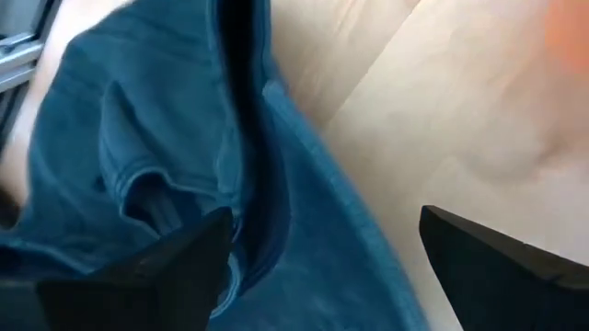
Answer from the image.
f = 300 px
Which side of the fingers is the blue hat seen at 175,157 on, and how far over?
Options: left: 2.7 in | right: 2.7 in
left: 2.7 in
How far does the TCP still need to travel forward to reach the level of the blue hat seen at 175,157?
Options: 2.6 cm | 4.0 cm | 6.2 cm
4.0 cm
